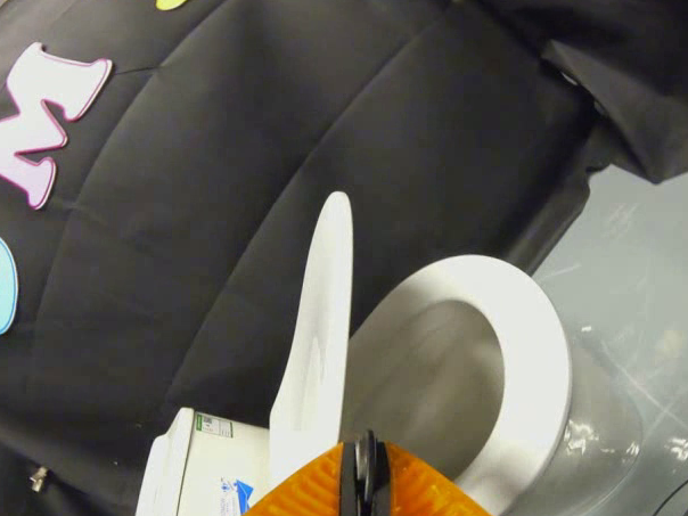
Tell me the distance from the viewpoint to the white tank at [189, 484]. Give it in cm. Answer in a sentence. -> Relative to the camera, the white tank at [189, 484] sits at a depth of 38.7 cm.
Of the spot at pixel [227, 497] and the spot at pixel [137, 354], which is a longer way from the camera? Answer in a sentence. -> Between the spot at pixel [227, 497] and the spot at pixel [137, 354], the one lying at greater depth is the spot at pixel [137, 354].
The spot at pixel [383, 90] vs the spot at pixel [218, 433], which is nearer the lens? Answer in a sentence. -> Of the two, the spot at pixel [383, 90] and the spot at pixel [218, 433], the one nearest the camera is the spot at pixel [218, 433].
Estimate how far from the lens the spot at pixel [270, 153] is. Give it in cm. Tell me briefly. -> The depth of the spot at pixel [270, 153] is 66.4 cm.
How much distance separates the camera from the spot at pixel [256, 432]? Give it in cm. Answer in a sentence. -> The spot at pixel [256, 432] appears at a camera distance of 55.7 cm.
